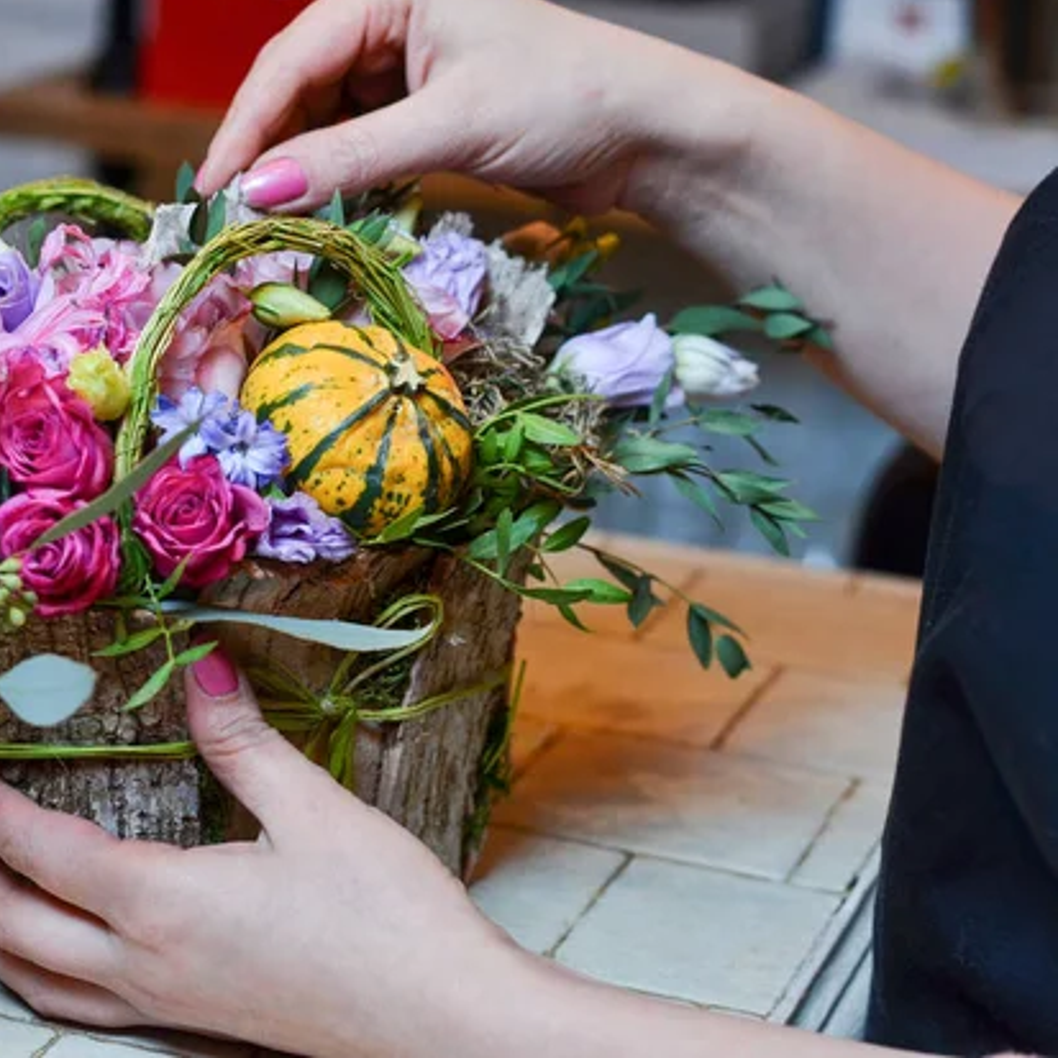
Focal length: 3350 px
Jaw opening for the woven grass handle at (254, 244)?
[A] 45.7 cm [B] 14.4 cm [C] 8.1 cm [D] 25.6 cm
[C] 8.1 cm
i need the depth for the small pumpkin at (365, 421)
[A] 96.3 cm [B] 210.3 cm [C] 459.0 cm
[A] 96.3 cm
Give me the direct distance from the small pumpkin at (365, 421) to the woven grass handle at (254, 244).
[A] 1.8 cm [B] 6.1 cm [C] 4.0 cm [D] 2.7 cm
[B] 6.1 cm
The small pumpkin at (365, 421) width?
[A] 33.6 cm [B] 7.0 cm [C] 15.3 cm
[B] 7.0 cm
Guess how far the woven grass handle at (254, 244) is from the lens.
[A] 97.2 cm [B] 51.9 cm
[A] 97.2 cm
